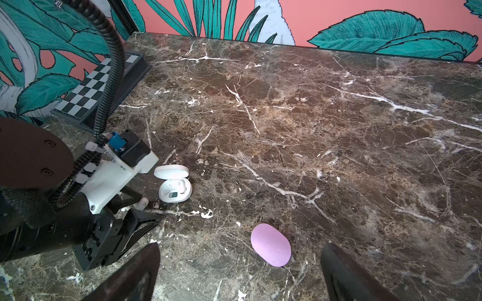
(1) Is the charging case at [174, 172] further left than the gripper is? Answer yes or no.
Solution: Yes.
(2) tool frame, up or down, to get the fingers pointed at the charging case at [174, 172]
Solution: Down.
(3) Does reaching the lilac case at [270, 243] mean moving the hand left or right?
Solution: Right.
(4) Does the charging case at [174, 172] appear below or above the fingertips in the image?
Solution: Above.
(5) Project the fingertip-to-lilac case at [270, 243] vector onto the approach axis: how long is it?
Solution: 0.097 m.
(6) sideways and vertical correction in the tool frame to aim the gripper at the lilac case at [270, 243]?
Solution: Right: 0.046 m; down: 0.122 m.
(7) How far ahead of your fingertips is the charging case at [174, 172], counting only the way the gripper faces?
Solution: 0.194 m.
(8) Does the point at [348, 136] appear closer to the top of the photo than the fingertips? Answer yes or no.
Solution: Yes.
